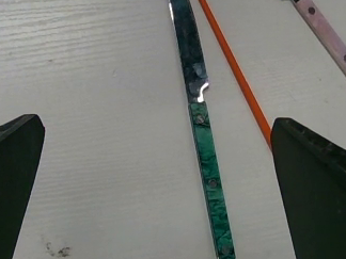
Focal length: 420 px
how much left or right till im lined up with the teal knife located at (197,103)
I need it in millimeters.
That's 24 millimeters right.
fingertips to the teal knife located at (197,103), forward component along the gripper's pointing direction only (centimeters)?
Close to 9.4 centimeters.
